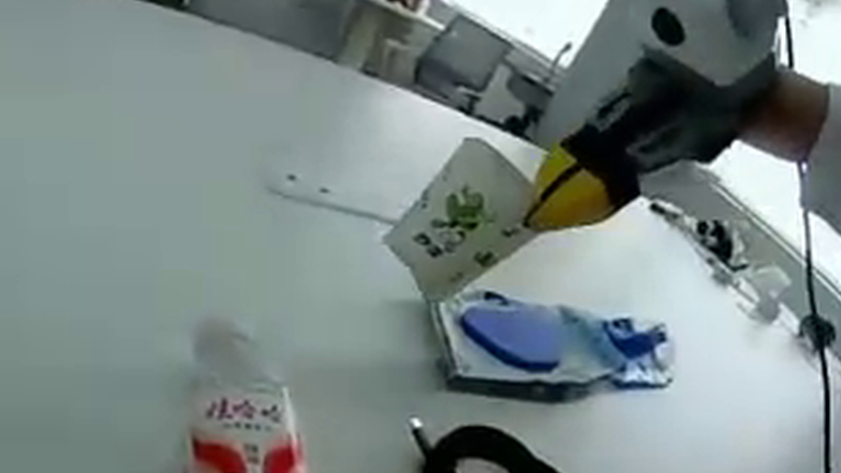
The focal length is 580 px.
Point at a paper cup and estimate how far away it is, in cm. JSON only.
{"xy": [460, 229], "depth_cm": 32.0}
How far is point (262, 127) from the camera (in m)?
0.642
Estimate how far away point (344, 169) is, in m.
0.657
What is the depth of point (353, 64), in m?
3.631
